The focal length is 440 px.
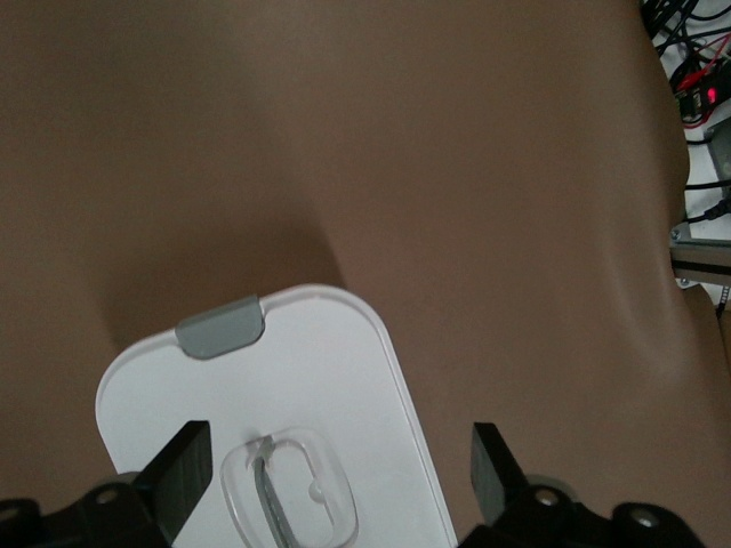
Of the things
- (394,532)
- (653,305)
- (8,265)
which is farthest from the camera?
(653,305)

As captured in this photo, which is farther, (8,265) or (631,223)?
(631,223)

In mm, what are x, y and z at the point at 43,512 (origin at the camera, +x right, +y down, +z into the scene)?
(-361, 259, 489)

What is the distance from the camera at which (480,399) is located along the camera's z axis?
53.4cm

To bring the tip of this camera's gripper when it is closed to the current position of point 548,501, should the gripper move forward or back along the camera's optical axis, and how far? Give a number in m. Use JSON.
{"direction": "back", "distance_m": 0.063}

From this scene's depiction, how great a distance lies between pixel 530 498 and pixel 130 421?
319 mm

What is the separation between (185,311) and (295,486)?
23.1cm

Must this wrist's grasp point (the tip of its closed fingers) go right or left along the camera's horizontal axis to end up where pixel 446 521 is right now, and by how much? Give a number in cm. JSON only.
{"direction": "right", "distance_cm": 7.6}

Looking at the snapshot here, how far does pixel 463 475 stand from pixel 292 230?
0.362 metres

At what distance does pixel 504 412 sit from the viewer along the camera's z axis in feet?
1.773

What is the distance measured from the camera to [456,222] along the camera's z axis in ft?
1.653

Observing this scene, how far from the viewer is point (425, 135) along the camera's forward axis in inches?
19.20

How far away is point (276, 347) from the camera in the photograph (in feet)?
1.102

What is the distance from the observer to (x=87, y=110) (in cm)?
44.4

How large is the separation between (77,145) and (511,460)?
504 mm

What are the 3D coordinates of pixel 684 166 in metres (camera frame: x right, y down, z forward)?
(0.380, -0.136, 0.527)

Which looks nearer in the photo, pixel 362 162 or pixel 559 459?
pixel 362 162

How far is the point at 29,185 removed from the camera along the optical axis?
0.447 m

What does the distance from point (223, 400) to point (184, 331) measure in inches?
2.37

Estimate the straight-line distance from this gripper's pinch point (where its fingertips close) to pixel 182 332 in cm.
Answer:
20.5

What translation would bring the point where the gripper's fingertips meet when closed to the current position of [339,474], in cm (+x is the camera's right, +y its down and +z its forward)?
(-1.3, 9.7, 19.4)

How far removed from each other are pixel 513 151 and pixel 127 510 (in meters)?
0.499

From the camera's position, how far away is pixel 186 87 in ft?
1.486

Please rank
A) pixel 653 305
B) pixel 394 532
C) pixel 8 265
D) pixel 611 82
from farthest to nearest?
pixel 653 305 > pixel 611 82 > pixel 8 265 > pixel 394 532

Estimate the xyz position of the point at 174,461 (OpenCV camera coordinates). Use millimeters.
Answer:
(-55, 51, 124)

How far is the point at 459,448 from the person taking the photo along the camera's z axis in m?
0.539

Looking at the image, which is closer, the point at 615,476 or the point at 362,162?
the point at 362,162
